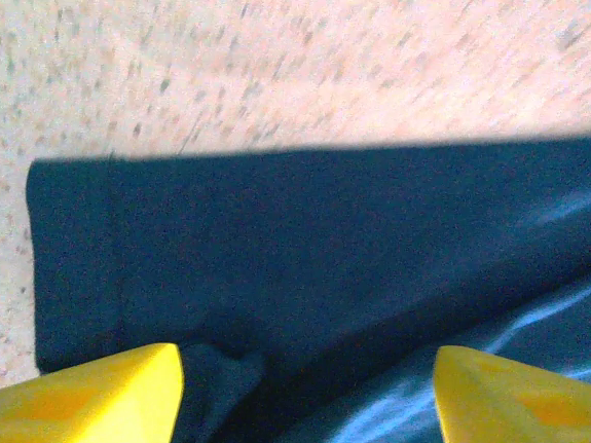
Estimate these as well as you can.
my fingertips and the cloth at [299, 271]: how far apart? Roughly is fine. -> 5 cm
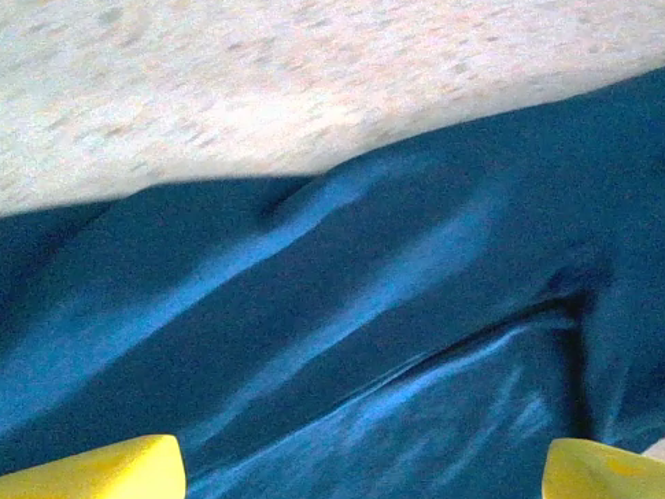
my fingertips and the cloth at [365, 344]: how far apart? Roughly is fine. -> 13 cm
